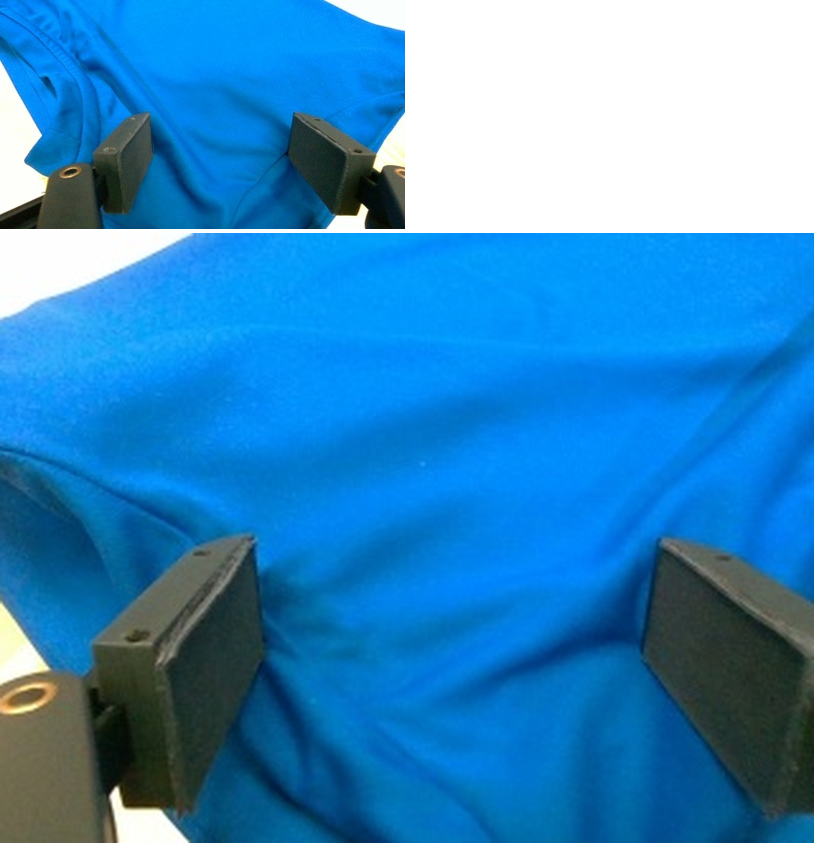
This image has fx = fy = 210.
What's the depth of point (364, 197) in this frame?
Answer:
0.063 metres
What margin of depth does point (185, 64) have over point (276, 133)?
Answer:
0.022 metres
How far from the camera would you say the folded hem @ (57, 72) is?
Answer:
0.117 metres
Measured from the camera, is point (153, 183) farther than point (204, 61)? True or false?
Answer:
false
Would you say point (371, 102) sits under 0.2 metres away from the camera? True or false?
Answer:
true
